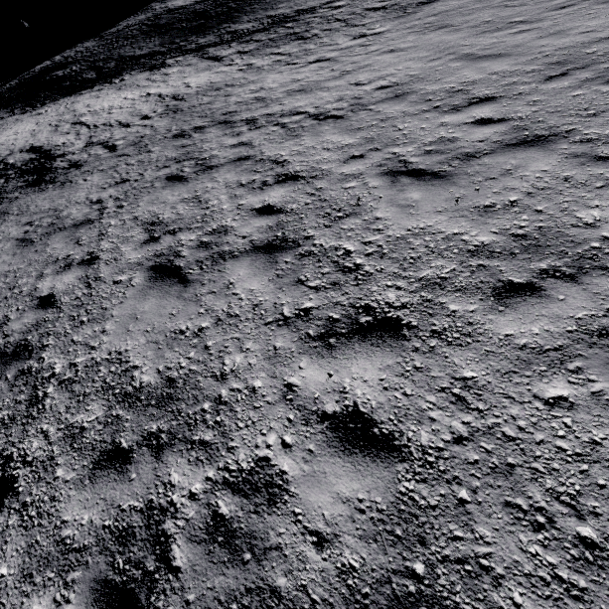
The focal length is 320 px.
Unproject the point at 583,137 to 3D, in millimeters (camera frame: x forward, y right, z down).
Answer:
(4353, 3884, -2319)

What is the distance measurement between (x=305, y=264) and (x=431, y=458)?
2.65m

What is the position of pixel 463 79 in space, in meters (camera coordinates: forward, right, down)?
(7.18, 3.64, -5.13)

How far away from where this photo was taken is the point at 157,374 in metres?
3.59

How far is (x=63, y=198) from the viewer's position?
975 cm

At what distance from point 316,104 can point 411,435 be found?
31.1 feet

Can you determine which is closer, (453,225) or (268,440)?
(268,440)

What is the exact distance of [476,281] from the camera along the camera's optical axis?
319 cm

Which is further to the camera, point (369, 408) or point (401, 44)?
point (401, 44)

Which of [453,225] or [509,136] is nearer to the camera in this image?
[453,225]

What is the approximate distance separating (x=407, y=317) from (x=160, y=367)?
9.11 feet

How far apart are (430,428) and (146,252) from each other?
533 centimetres

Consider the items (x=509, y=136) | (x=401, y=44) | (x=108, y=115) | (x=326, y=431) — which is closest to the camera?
(x=326, y=431)

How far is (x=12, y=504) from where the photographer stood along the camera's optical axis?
3.03 m

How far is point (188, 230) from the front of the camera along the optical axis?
19.1ft

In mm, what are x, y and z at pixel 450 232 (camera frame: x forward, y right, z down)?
(3793, 1759, -859)

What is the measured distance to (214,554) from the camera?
2.26m

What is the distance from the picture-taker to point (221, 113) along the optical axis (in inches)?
459

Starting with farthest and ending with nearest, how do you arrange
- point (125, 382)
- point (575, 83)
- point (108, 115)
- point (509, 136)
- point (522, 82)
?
1. point (108, 115)
2. point (522, 82)
3. point (575, 83)
4. point (509, 136)
5. point (125, 382)

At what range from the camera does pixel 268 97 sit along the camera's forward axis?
11327 mm

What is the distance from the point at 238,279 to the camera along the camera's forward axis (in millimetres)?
4356

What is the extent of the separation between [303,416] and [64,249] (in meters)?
6.95

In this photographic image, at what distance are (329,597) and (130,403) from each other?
259 cm
